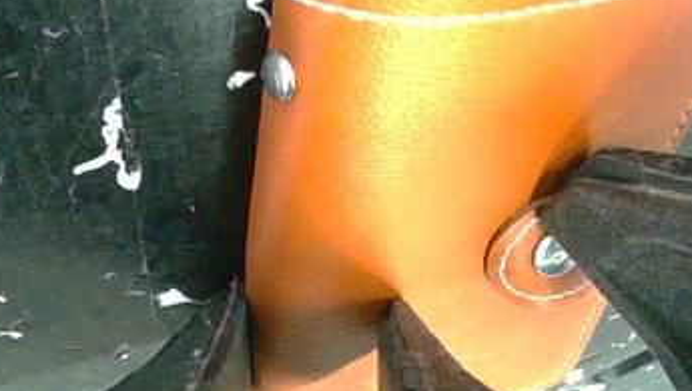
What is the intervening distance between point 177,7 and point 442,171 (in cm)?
4.3

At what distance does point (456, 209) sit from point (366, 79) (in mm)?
32

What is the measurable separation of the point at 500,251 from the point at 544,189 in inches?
0.51

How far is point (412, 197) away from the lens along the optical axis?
123 millimetres

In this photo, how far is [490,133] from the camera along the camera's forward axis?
121mm

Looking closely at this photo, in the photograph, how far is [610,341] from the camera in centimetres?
24.3

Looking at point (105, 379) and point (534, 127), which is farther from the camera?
point (105, 379)

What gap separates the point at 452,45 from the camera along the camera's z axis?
4.16 inches

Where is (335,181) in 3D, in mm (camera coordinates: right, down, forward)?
(-1, -2, 117)

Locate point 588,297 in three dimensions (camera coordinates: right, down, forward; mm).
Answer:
(48, 20, 173)

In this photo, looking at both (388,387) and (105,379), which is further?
(105,379)

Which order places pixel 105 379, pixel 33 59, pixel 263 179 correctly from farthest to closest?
pixel 105 379 → pixel 263 179 → pixel 33 59

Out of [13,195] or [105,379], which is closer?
[13,195]

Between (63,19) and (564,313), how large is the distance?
115 millimetres

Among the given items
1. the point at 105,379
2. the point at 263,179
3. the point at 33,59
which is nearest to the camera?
the point at 33,59

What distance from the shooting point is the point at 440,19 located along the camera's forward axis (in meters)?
0.102

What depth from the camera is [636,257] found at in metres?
0.128

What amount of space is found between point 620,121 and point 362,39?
52mm

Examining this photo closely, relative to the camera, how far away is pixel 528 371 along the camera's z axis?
0.183 meters

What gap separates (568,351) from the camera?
0.612 feet

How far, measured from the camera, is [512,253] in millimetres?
145

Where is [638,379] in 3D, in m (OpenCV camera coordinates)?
(0.094, 0.059, 0.281)

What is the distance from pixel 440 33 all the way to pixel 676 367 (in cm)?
6.7
